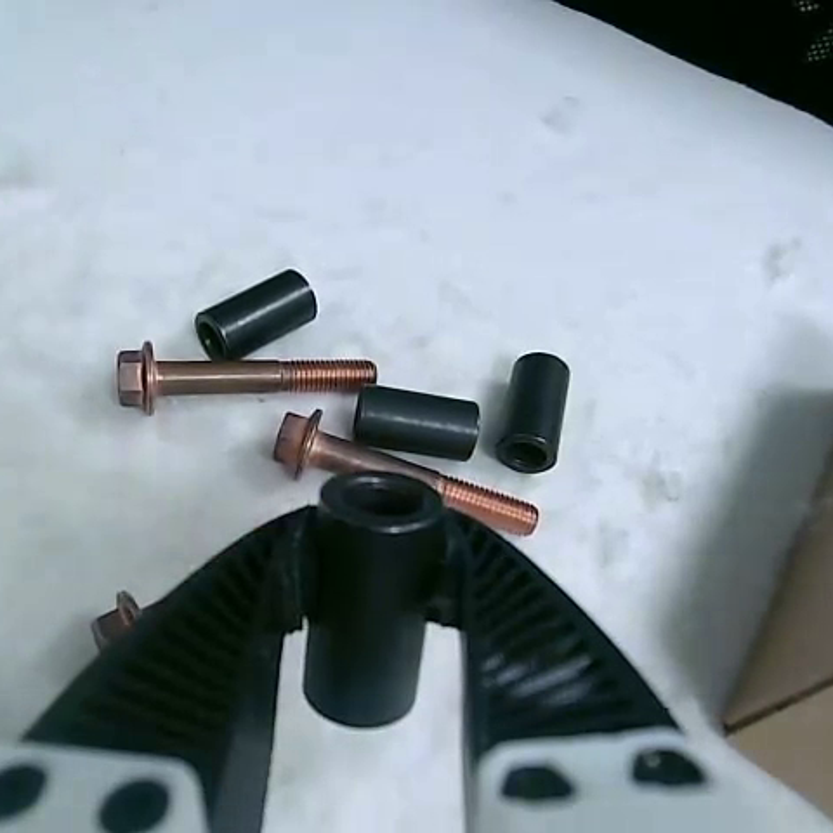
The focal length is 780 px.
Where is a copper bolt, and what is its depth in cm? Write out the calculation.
Position in the image: (144, 377)
Edges: (117, 378), (375, 378)
Span in pixels = 375 - 117 = 258 px
True span ≈ 7.1 cm
Depth = focal length · true span / span in pixels = 780 · 7.1 / 258 = 21.5 cm
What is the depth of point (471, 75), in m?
0.346
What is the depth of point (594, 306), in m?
0.273
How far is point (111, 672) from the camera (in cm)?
9.1
